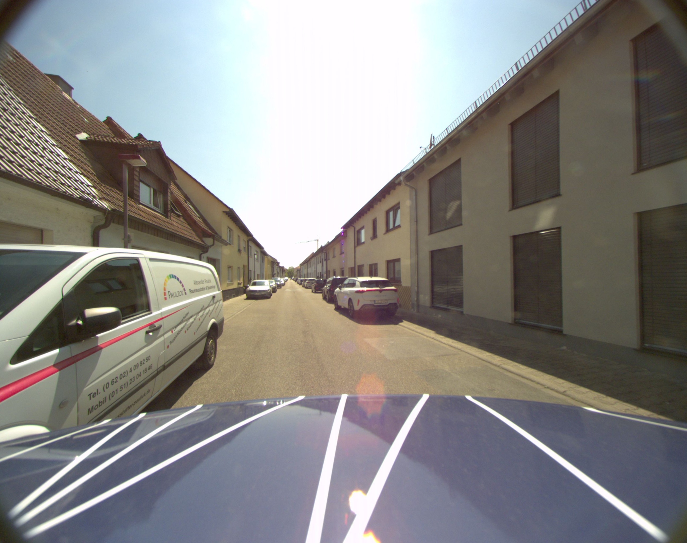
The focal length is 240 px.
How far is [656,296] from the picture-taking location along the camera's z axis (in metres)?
3.74

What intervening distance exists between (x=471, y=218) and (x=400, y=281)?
250 inches

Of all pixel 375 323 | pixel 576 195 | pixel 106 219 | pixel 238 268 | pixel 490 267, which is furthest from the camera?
pixel 238 268

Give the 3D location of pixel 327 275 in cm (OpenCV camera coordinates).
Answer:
(-245, 16, 3520)

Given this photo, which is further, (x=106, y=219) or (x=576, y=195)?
(x=106, y=219)

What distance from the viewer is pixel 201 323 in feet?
12.3

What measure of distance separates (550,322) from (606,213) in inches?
90.1

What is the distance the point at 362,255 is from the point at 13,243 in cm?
1591

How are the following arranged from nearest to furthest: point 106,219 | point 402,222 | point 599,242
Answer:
point 599,242 → point 106,219 → point 402,222

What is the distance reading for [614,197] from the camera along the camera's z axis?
13.5 feet

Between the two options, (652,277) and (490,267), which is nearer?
(652,277)

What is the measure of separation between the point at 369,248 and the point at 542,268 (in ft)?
38.8

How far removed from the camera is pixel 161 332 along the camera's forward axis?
8.75 feet

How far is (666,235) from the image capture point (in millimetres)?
3647

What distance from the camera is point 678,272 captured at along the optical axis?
140 inches

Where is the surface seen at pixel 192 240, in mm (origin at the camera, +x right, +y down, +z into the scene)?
(-6801, -1509, 10746)

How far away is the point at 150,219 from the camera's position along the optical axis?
796cm

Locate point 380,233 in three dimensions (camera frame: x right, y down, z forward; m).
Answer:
(2.16, -2.49, 14.73)

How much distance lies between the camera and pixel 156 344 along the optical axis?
2.56 m

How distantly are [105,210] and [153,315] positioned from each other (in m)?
4.95

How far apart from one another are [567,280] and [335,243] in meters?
23.2

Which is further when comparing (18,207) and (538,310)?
(538,310)

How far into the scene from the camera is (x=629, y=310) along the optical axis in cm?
399
